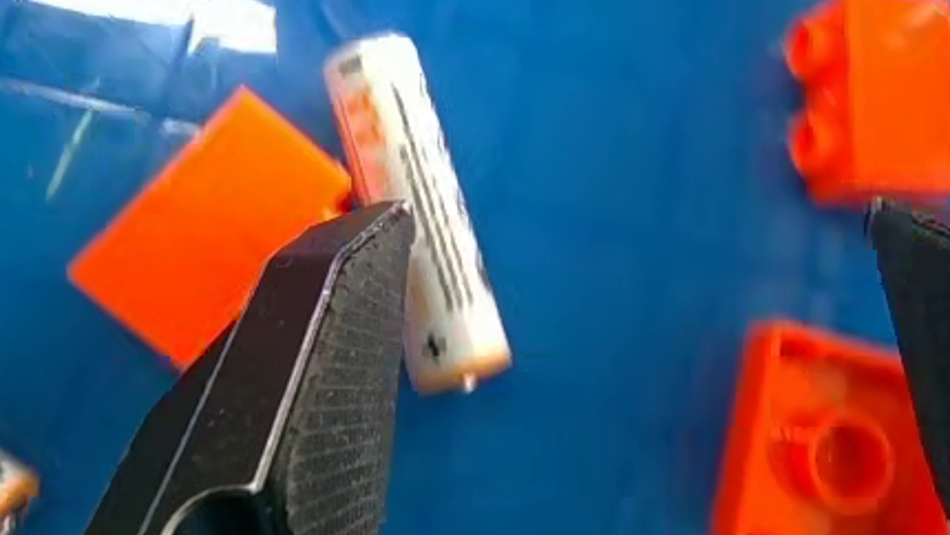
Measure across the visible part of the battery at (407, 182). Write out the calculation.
Physical size ~ 5.2 cm
Edges: (366, 38), (467, 391)
Size in pixels = sqrt((467 - 366)**2 + (391 - 38)**2) = 367 px
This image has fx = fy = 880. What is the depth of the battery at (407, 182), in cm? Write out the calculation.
Depth = focal length * physical size / size in pixels = 880 * 5.2 / 367 = 12.5 cm
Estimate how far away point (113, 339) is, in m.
0.12
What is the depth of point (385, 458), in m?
0.08
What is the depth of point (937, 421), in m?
0.09
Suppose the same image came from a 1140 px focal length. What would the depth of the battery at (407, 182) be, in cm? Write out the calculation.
Depth = focal length * physical size / size in pixels = 1140 * 5.2 / 367 = 16.2 cm
